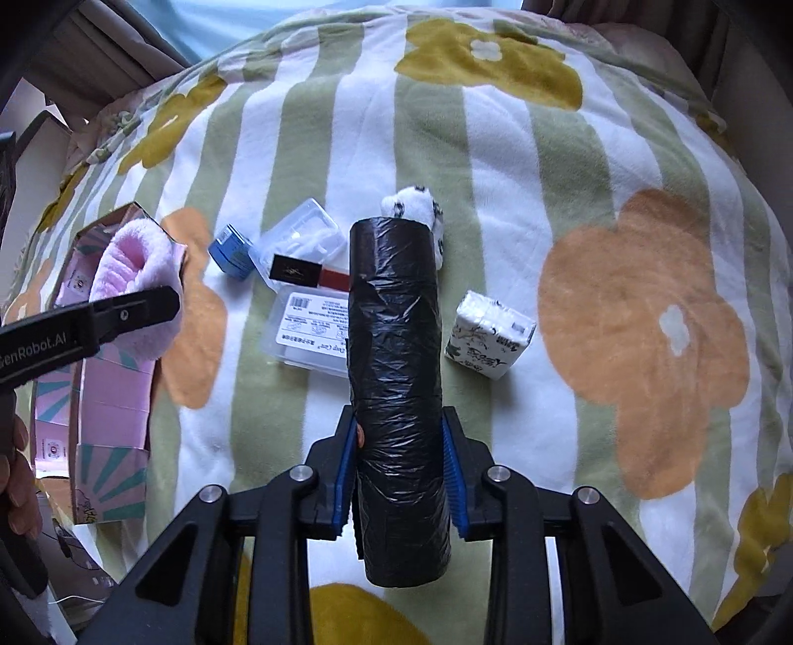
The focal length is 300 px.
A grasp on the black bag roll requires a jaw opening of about 3.3 cm.
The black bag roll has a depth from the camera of 10.6 cm.
